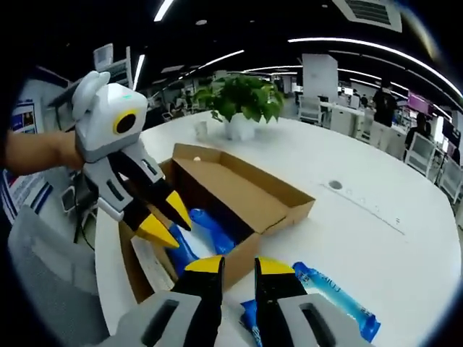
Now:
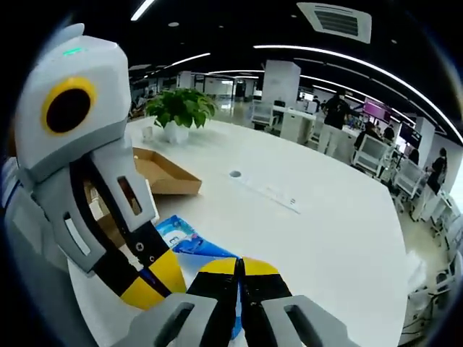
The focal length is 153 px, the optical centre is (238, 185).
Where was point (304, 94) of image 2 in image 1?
[343, 88]
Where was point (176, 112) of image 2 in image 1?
[242, 103]
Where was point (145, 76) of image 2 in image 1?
[180, 78]
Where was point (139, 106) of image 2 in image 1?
[178, 107]
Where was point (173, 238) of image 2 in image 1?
hidden
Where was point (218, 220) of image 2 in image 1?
[342, 256]
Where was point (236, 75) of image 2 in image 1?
[272, 72]
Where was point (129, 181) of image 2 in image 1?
moved
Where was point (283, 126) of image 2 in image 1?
[333, 122]
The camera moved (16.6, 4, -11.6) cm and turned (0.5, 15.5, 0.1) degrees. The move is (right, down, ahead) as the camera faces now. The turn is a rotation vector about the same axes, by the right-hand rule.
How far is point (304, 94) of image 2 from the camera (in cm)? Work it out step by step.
In image 1: (343, 88)
Lens distortion: too large to triangulate
Depth by eye ≈ 477.0 cm
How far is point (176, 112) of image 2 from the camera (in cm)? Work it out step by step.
In image 1: (242, 103)
Lens distortion: too large to triangulate
Depth by eye ≈ 61.5 cm
